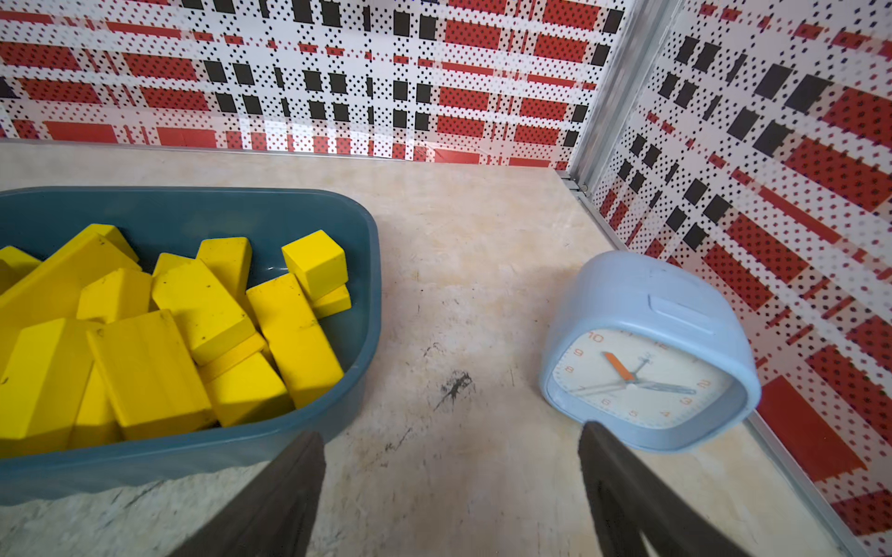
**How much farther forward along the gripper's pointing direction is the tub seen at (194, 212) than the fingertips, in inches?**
That'd be 5.7 inches.

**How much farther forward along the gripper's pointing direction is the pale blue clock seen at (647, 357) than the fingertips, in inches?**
That'd be 2.6 inches.

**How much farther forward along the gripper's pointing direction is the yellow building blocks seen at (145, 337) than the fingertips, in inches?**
That'd be 2.3 inches.

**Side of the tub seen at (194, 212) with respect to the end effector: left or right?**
Confirmed: left.

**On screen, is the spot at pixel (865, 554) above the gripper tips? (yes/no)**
No.

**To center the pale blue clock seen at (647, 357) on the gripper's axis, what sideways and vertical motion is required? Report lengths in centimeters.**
It's 10.3 centimeters right and 2.2 centimeters down.

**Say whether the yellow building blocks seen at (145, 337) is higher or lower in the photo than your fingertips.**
In the photo, the yellow building blocks seen at (145, 337) appears higher than the fingertips.

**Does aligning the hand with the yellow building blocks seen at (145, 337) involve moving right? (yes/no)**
No

